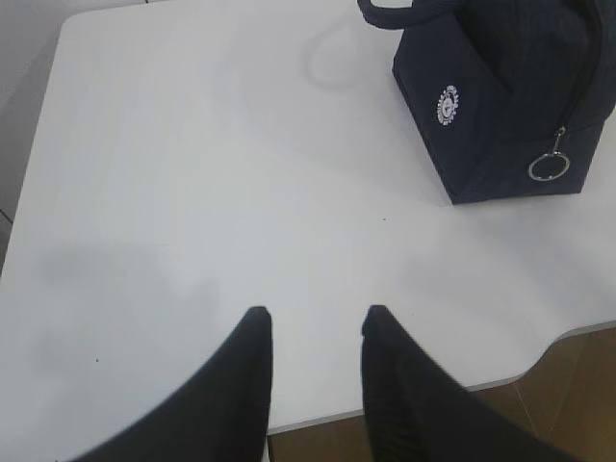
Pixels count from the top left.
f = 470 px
Query: Which one's nearer, the spot at column 210, row 444 or the spot at column 518, row 295?
Result: the spot at column 210, row 444
Query: Which one's nearer, the spot at column 408, row 253 or the spot at column 56, row 423?
Result: the spot at column 56, row 423
Query: Which one's nearer, the spot at column 291, row 445 or the spot at column 59, row 86?
Result: the spot at column 291, row 445
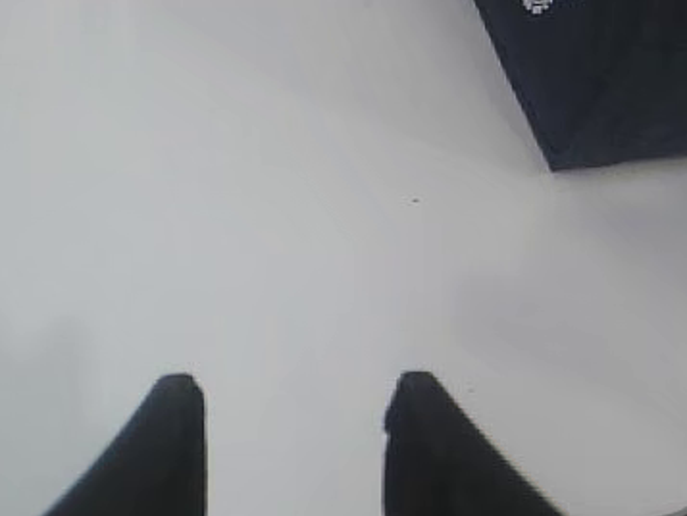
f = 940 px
Query: Which one's nearer, the spot at column 599, row 461 or the spot at column 74, row 60?
Result: the spot at column 599, row 461
Query: Which one's nearer, the spot at column 74, row 499 or the spot at column 181, row 129?
Result: the spot at column 74, row 499
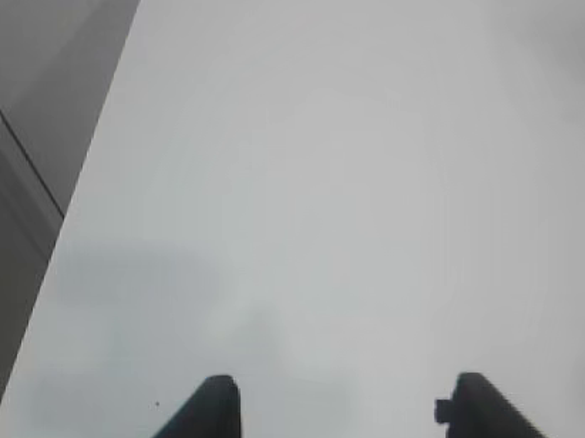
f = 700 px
Query: Which one's nearer, the spot at column 413, row 253 or the spot at column 379, row 418?
Result: the spot at column 379, row 418
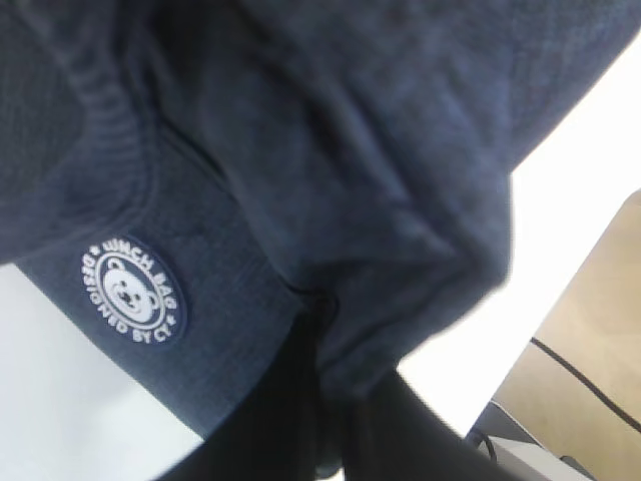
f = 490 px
Query: Which one's nearer, the spot at column 358, row 419 or the spot at column 9, row 390?
Result: the spot at column 358, row 419
